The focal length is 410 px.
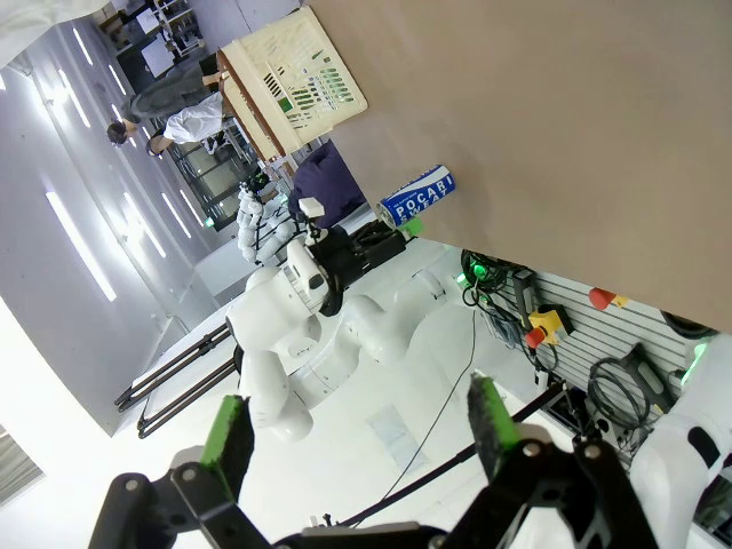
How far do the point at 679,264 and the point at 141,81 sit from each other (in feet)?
30.332

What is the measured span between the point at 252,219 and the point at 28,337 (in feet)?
6.688

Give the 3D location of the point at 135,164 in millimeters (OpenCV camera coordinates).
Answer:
(-3931, -2051, 6095)

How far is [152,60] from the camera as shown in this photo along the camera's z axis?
664.0cm

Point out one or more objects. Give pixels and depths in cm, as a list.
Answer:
- can [419,196]: 66.1 cm
- Shopping basket [294,72]: 72.1 cm

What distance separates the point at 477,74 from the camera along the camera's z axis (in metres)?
0.448

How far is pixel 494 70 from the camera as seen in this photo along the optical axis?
415mm

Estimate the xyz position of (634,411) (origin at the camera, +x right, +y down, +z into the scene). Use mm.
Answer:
(615, 291, 764)

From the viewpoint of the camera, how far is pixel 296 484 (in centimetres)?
136.6

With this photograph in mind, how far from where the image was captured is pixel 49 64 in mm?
3991

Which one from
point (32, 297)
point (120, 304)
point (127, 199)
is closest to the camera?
point (32, 297)

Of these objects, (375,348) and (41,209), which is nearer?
(375,348)

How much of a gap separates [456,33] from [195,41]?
866.3 centimetres

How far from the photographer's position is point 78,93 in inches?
188.26

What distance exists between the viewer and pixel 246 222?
3349mm

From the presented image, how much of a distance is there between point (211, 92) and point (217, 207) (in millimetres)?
4234

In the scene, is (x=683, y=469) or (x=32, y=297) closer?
(x=683, y=469)

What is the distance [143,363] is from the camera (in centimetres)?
290.2
